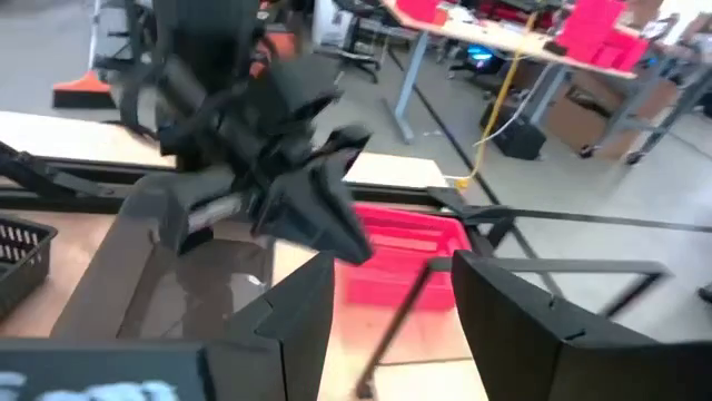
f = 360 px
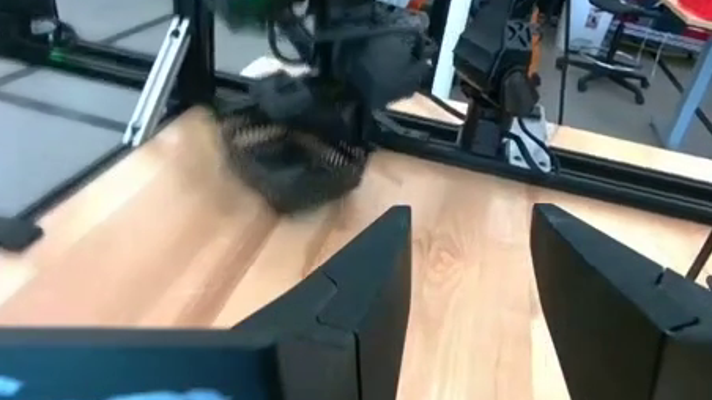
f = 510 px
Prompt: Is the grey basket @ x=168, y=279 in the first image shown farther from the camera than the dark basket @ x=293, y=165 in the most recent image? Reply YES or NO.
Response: NO

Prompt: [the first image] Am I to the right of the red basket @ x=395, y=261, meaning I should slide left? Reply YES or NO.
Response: NO

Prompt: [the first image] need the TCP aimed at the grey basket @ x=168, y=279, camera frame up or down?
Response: down

